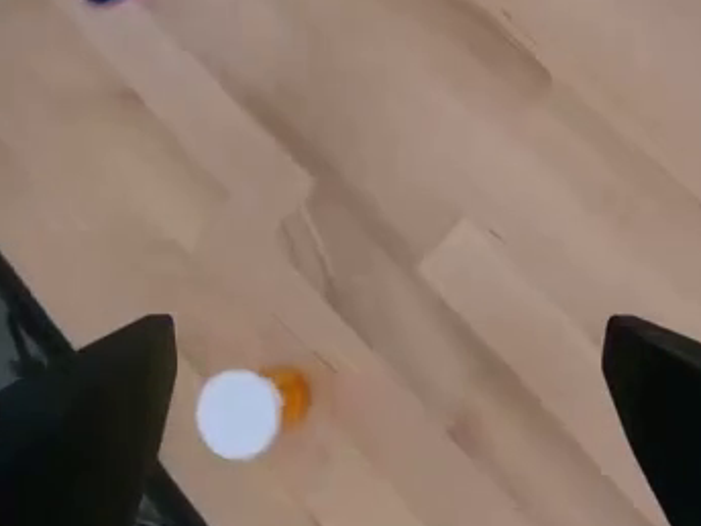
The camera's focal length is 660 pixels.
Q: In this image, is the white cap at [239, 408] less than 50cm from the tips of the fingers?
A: yes
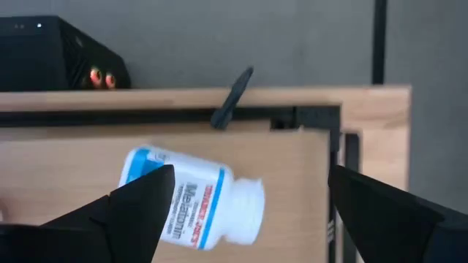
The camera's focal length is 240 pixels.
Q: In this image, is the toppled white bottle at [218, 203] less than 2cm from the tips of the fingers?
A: no
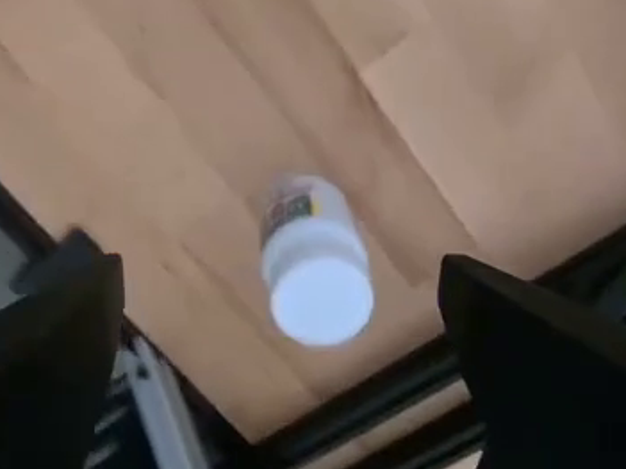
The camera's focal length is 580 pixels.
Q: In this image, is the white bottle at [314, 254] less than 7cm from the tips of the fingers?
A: no
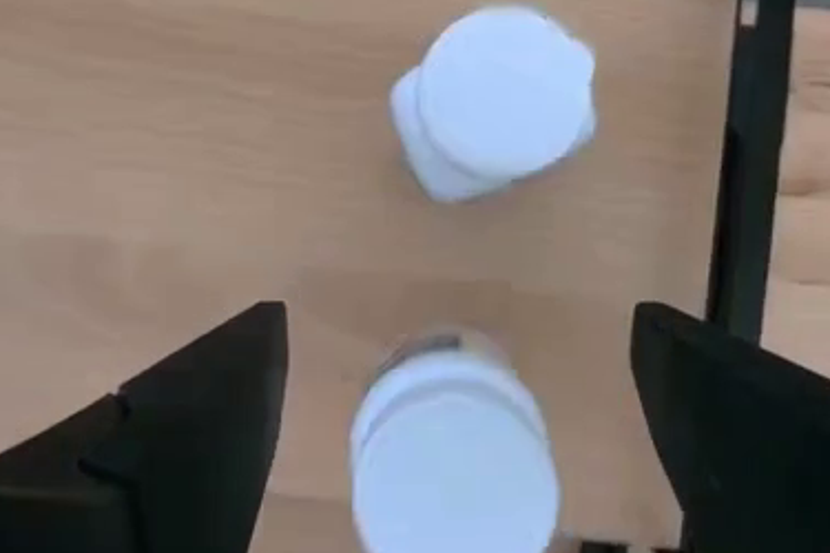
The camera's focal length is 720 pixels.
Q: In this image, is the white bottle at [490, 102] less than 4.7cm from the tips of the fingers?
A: no
